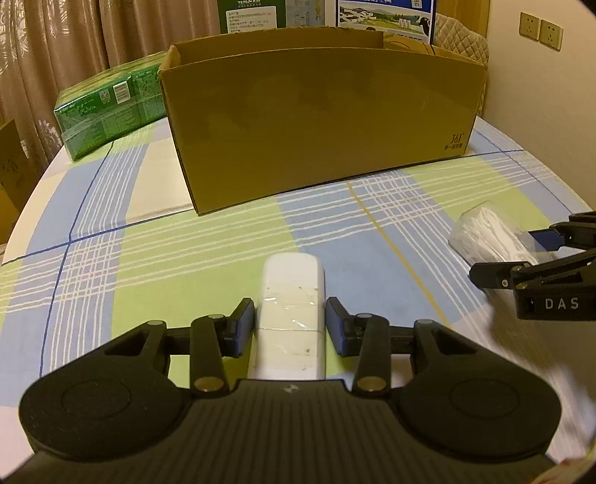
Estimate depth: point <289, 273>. 16.5 cm
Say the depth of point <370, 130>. 23.3 cm
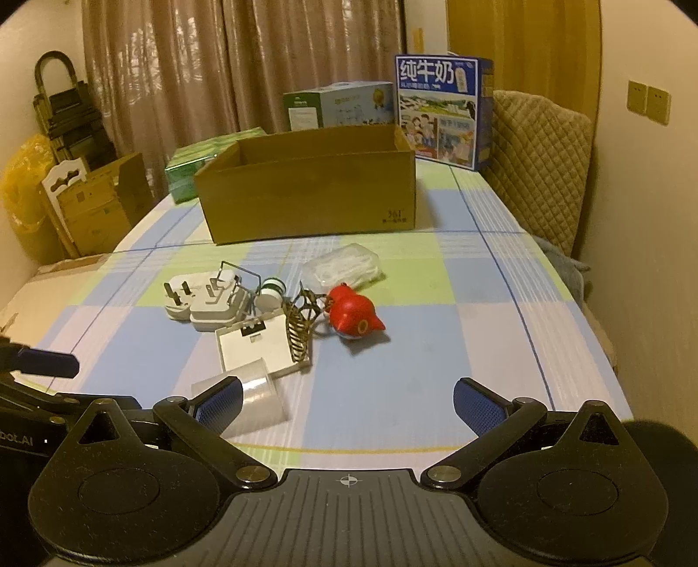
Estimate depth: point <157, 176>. 168.1 cm
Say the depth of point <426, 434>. 24.6 cm
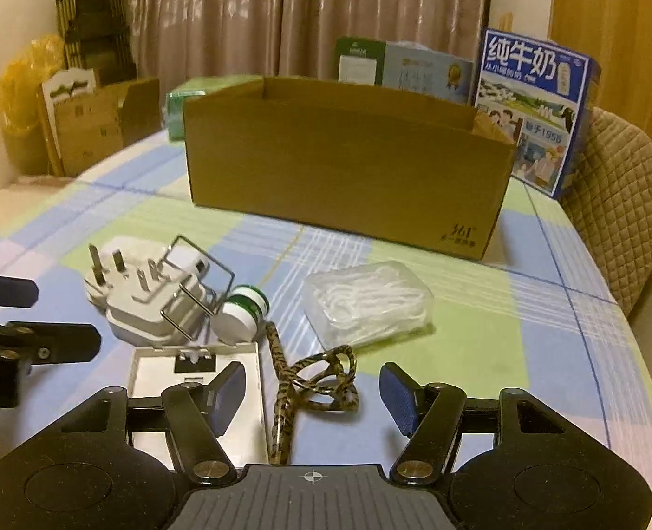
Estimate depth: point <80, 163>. 110.9 cm
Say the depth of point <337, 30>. 130.2 cm
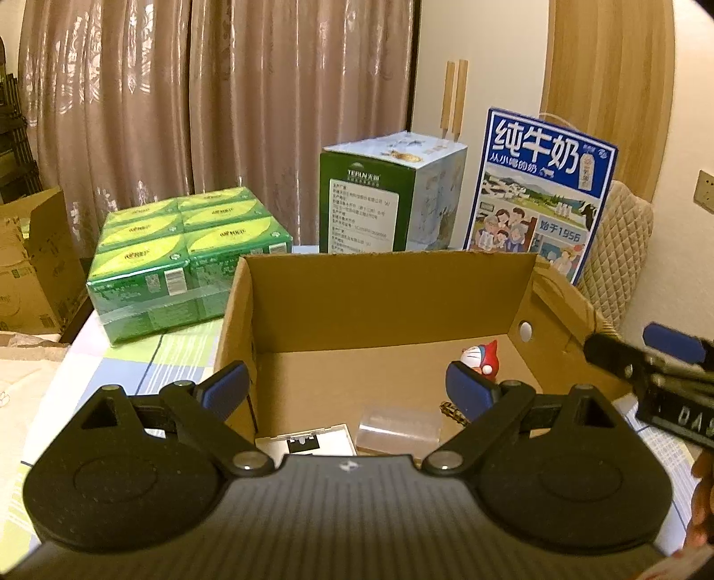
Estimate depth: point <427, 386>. 34.7 cm
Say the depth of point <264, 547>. 3.8 cm
